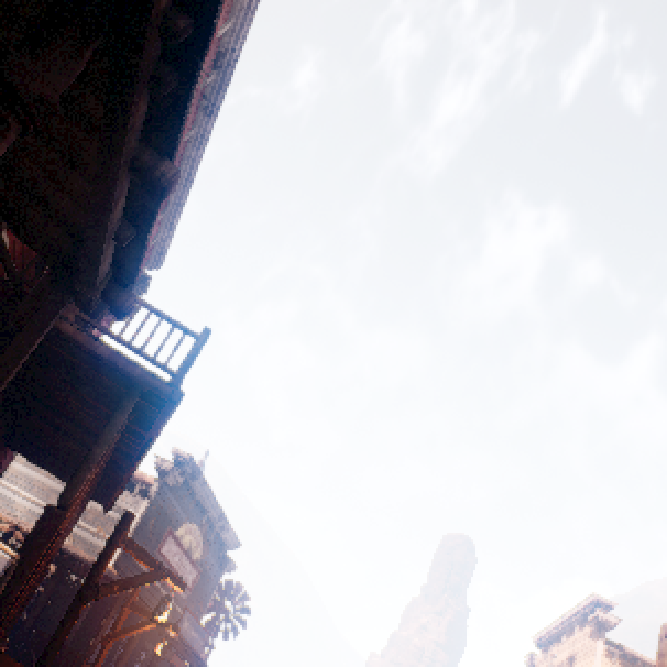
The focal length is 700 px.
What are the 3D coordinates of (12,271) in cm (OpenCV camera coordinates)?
(-274, -53, 566)

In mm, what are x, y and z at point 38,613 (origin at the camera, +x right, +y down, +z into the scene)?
(-9106, 8310, 21974)

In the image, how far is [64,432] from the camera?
15340mm

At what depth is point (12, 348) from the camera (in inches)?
214

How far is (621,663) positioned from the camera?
98.5 feet

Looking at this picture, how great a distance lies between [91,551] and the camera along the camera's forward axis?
24706 millimetres

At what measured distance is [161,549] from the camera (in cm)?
2758

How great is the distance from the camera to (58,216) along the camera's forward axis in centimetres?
568

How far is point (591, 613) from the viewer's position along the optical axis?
31.1 meters

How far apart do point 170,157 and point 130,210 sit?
0.90 m

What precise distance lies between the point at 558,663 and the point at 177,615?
1677 centimetres

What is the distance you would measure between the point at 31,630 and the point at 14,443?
883 centimetres

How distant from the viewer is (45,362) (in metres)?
11.9

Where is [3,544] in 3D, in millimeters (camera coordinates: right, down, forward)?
(-3325, 2059, 7046)

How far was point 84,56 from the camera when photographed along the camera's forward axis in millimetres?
3063
